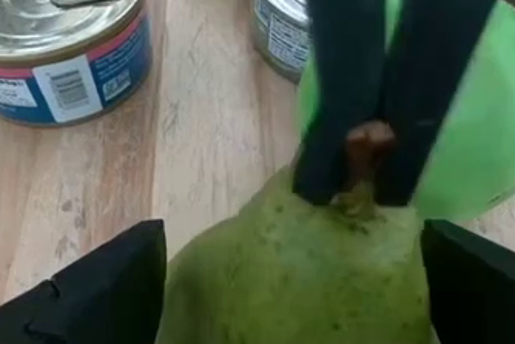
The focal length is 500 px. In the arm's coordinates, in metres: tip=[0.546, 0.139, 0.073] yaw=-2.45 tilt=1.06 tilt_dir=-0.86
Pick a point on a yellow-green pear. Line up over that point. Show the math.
Yellow-green pear: at (284, 320)
Spot straight below the gripper: (289, 234)
Offset right in the picture ≈ -0.003 m
Offset up in the picture ≈ -0.024 m
Picture right, in the arm's axes = (cos(yaw), sin(yaw)) = (cos(-2.45), sin(-2.45)) = (-0.770, -0.638)
Picture up, in the arm's axes = (-sin(yaw), cos(yaw)) = (0.638, -0.770)
Move = offset right × picture right + offset up × picture up = -0.003 × (-0.770, -0.638) + (-0.024) × (0.638, -0.770) = (-0.013, 0.020) m
Goal = tip + move = (0.546, 0.139) + (-0.013, 0.020) = (0.533, 0.159) m
Length of the move = √((-0.013)² + 0.020²) = 0.024 m
Lined up to begin with (within 0.02 m)? 0.024 ≥ 0.02, so no
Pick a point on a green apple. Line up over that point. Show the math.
Green apple: at (503, 104)
Spot straight below the gripper: (289, 234)
Offset right in the picture ≈ 0.059 m
Offset up in the picture ≈ 0.038 m
Picture right, in the arm's axes = (cos(yaw), sin(yaw)) = (cos(-2.45), sin(-2.45)) = (-0.770, -0.638)
Picture up, in the arm's axes = (-sin(yaw), cos(yaw)) = (0.638, -0.770)
Move = offset right × picture right + offset up × picture up = 0.059 × (-0.770, -0.638) + 0.038 × (0.638, -0.770) = (-0.021, -0.067) m
Goal = tip + move = (0.546, 0.139) + (-0.021, -0.067) = (0.525, 0.072) m
Length of the move = √((-0.021)² + (-0.067)²) = 0.070 m
Lined up to begin with (within 0.02 m)? 0.070 ≥ 0.02, so no
